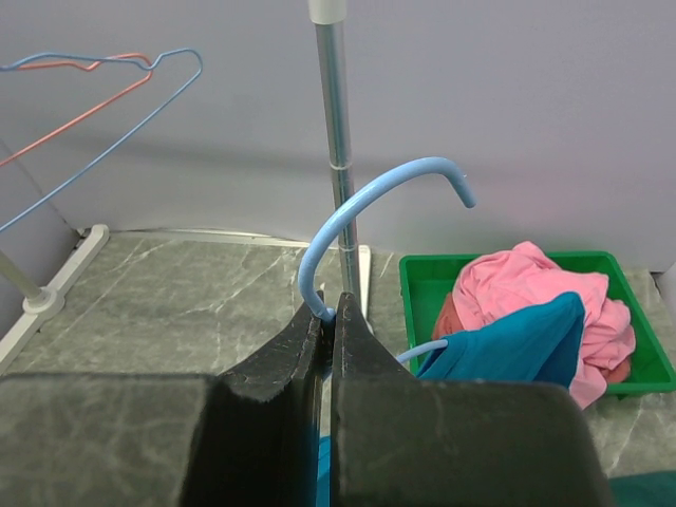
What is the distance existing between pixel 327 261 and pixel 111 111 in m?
0.442

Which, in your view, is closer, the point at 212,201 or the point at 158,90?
the point at 158,90

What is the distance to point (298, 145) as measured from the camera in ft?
2.214

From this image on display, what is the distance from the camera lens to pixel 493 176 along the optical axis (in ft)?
2.156

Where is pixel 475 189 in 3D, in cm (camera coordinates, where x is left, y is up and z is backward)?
(-21.3, 10.1, -68.1)

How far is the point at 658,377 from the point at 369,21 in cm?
63.0

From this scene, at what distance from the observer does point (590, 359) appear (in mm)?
607

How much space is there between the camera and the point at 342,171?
1.296 ft

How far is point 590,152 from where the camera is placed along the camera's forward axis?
59.9 cm

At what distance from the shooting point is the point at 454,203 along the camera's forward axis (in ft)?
2.330

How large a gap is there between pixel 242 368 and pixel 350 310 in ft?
0.151

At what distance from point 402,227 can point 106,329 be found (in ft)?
1.833

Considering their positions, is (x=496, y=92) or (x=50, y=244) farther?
(x=50, y=244)

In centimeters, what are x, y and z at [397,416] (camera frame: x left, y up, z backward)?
(-0.4, -1.3, -3.2)

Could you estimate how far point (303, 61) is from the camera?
56.4 centimetres

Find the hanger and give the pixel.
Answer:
[362, 193]

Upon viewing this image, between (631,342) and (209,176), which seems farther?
(209,176)

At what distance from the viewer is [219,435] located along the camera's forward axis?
0.116ft
